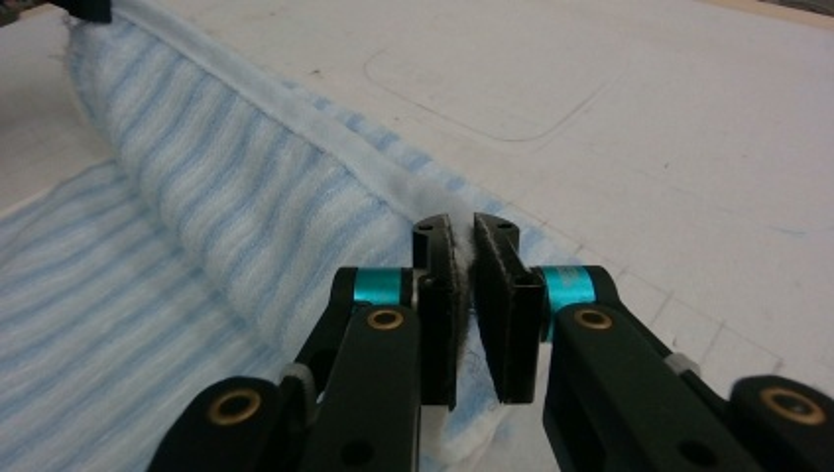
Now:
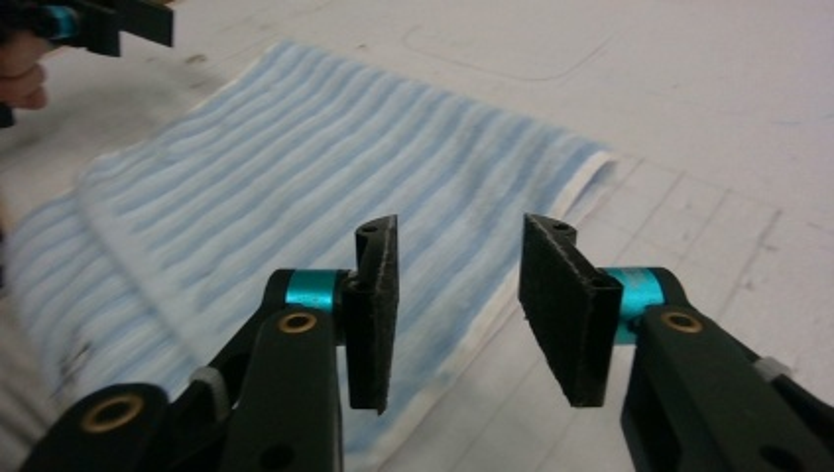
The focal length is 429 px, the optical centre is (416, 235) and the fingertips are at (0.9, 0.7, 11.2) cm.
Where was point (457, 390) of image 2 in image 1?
out of view
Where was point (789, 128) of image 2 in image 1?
[792, 239]
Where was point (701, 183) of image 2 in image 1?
[691, 311]
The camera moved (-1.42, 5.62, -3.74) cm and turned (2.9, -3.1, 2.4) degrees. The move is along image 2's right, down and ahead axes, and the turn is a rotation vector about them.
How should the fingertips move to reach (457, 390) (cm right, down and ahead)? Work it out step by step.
Same point in image 1: out of view, so can't triangulate
Estimated depth ≈ 14.6 cm
Right of the camera = (x − centre x) × depth ÷ focal length = (457 − 416) × 14.6 ÷ 429 = 1.4 cm
Down from the camera = (y − centre y) × depth ÷ focal length = (390 − 235) × 14.6 ÷ 429 = 5.3 cm
Offset = (right, down, depth) − fingertips = (1.4, 5.3, 14.6) − (0.9, 0.7, 11.2) = (0.5, 4.6, 3.4) cm
If I closed now, would that point be between the fingertips? no
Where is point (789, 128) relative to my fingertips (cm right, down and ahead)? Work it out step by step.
Same point in image 1: (792, 239)
Lens distortion: small
Corrected for the turn = (792, 239) rotated by (-2.9, 3.1, -2.4) degrees = (836, 244)
Parallax in y = 244 − 128 = 116 px
Pixels from centre = 244 − 235 = 9 px
Depth = (focal length × move down − pixels from centre × move ahead) ÷ parallax = (429 × 5.62 − 9 × (-3.74)) ÷ 116 = (2410.98 − (-33.66)) ÷ 116 = 2444.64 ÷ 116 = 21.1 cm
Right of the camera ≈ 18.6 cm
Down from the camera ≈ -5.3 cm
Offset = (right, down, depth) − fingertips = (18.6, -5.3, 21.1) − (0.9, 0.7, 11.2) = (17.7, -6.0, 9.9) cm
If I closed now, would that point be between the fingertips? no
